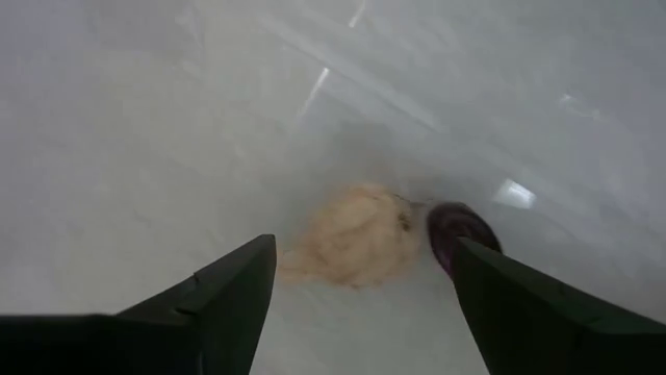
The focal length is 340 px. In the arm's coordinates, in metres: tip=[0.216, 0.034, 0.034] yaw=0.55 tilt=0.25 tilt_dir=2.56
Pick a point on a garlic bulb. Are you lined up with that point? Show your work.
Garlic bulb: pixel (350, 239)
Going straight down, the gripper lands at: (366, 240)
Offset right in the image: about -0.006 m
Offset up in the image: about 0.000 m
Image right, in the arm's axes = (cos(yaw), sin(yaw)) = (cos(0.55), sin(0.55)) = (0.853, 0.523)
Image up, in the arm's axes = (-sin(yaw), cos(yaw)) = (-0.523, 0.853)
Move = offset right * image right + offset up * image up = -0.006 * (0.853, 0.523) + 0.000 * (-0.523, 0.853) = (-0.005, -0.003) m
Target = tip + move = (0.216, 0.034) + (-0.005, -0.003) = (0.211, 0.031) m
Length of the move = sqrt((-0.005)^2 + (-0.003)^2) = 0.006 m
Lined up (within 0.02 m)? 0.006 < 0.02, so yes
